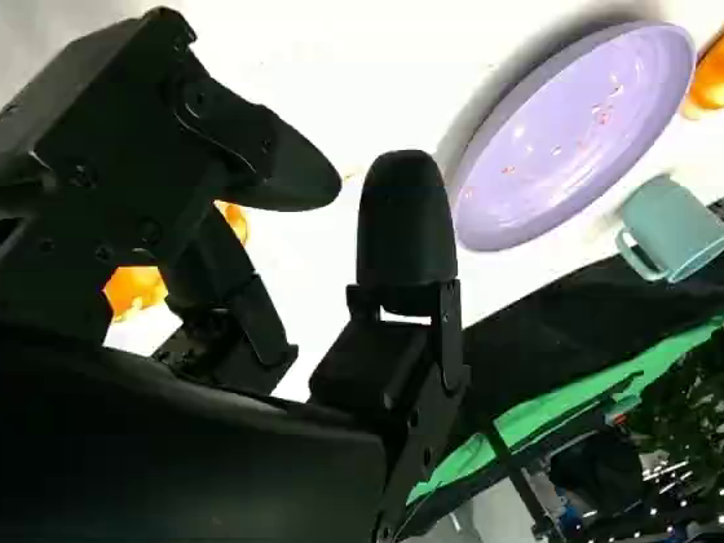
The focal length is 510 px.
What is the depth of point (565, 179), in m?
0.415
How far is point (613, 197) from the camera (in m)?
0.518
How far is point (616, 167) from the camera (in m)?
0.417
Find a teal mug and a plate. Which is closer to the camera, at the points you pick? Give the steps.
Teal mug: pixel (672, 232), depth ~ 51.3 cm
Plate: pixel (577, 129), depth ~ 36.8 cm
Comparison: 36.8 < 51.3
Closer: plate
